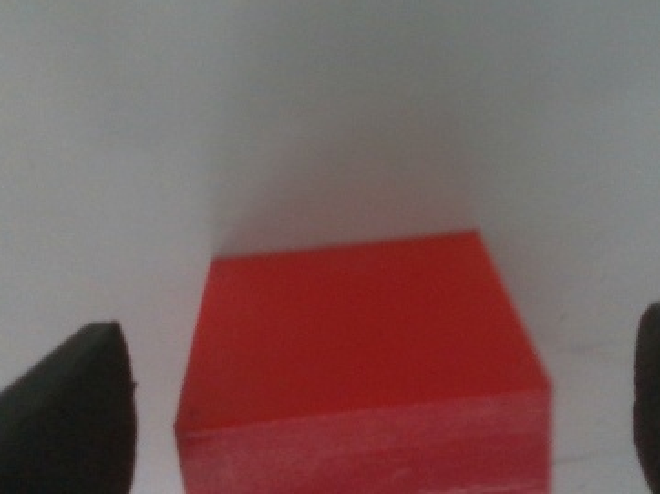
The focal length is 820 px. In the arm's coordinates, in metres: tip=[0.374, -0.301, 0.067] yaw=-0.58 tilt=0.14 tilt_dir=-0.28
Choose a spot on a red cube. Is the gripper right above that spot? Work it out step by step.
Red cube: pixel (360, 341)
Spot straight below the gripper: (393, 381)
Error right in the picture ~ -0.005 m
Error up in the picture ~ 0.005 m
Picture right, in the arm's axes = (cos(yaw), sin(yaw)) = (cos(-0.58), sin(-0.58)) = (0.836, -0.548)
Picture up, in the arm's axes = (-sin(yaw), cos(yaw)) = (0.548, 0.836)
Move = error right * picture right + error up * picture up = -0.005 * (0.836, -0.548) + 0.005 * (0.548, 0.836) = (-0.001, 0.007) m
New position = tip + move = (0.374, -0.301) + (-0.001, 0.007) = (0.373, -0.294) m
Distance to move = sqrt((-0.001)**2 + 0.007**2) = 0.007 m
Lined up (within 0.02 m)? 0.007 < 0.02, so yes
